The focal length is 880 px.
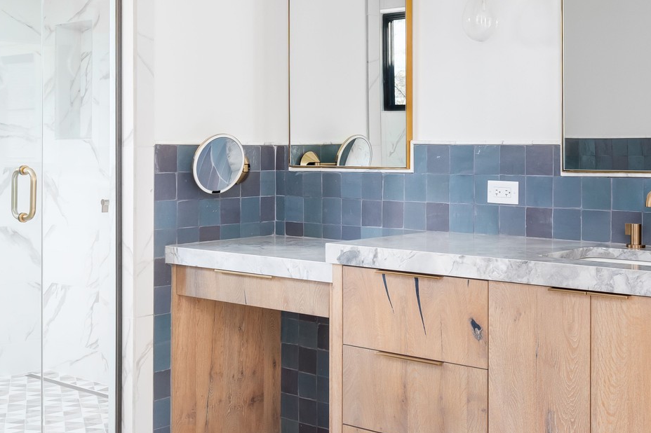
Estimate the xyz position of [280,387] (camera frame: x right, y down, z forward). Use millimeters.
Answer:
(-179, 709, 3777)

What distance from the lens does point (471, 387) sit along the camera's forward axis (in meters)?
2.46

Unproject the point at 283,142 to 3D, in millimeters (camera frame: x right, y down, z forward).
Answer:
(-173, -316, 3730)

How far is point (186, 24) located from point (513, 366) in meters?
1.83

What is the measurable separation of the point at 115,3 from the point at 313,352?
156 cm

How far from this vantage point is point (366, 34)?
3339 millimetres

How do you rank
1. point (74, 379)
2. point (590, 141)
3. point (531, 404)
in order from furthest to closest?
1. point (74, 379)
2. point (590, 141)
3. point (531, 404)

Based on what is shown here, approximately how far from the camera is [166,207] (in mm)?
3340

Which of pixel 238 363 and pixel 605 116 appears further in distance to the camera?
pixel 238 363

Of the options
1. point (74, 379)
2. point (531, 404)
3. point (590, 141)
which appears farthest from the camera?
point (74, 379)

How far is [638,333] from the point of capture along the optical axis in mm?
2103

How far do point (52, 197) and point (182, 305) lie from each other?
0.63 m

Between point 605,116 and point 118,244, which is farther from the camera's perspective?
point 118,244

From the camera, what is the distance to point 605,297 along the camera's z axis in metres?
2.15

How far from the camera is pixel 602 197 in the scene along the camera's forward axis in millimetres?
2744

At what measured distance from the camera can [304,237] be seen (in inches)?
142

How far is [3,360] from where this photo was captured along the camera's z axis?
3099mm

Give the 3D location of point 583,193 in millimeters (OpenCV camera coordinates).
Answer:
(838, -75, 2791)

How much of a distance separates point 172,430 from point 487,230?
1394 mm

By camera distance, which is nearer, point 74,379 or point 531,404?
point 531,404

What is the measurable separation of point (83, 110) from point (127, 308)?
729mm

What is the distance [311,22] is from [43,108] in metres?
1.08

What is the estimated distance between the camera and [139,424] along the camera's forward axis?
10.9 feet
